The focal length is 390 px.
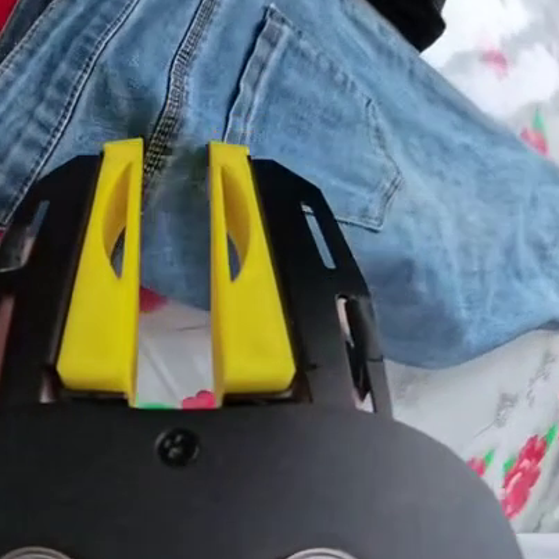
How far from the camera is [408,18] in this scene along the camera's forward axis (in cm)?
32.1

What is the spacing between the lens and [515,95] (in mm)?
471

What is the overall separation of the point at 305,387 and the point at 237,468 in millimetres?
22

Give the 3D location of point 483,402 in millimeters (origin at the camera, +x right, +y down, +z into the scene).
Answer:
(222, 145, 410)

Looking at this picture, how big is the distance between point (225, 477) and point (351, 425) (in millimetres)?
21

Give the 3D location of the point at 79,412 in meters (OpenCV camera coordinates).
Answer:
(-0.029, 0.022, 0.055)

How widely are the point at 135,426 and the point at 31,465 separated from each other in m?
0.017

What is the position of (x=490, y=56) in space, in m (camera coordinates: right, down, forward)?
(0.308, -0.271, 0.446)

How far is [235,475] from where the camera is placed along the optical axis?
0.055m

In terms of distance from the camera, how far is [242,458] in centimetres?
5.7

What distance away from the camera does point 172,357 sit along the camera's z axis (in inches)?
9.18

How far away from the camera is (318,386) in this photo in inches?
2.90

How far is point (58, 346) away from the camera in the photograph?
0.066 meters

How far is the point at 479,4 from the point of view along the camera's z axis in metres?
0.453

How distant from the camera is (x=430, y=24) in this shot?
1.058 feet
